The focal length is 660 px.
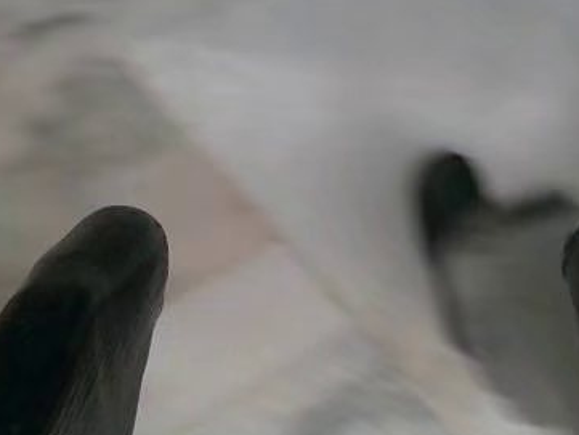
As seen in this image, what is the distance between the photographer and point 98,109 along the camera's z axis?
0.607m

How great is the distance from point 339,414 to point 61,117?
0.388 meters

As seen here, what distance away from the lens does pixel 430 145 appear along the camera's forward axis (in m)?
0.585

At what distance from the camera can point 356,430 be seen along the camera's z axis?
0.631 metres

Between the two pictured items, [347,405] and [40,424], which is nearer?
[40,424]

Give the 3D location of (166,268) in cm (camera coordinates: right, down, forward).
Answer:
(-2.0, 0.9, 10.8)

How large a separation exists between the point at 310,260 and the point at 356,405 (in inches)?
5.91

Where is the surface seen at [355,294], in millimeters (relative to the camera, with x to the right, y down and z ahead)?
(62, 74, 610)

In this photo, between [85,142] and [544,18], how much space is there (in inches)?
16.99

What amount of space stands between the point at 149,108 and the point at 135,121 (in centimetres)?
1.8

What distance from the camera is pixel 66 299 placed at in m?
0.070

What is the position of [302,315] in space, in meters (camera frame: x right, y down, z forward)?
(0.013, 0.094, 0.618)

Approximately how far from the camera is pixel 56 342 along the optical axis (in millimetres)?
64

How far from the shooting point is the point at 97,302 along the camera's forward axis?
0.234ft

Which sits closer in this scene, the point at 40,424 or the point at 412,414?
the point at 40,424

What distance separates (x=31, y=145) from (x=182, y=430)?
0.313 m

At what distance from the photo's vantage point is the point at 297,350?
0.624m

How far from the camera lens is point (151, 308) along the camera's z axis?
99 millimetres

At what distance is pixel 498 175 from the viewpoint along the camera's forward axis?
1.909 feet
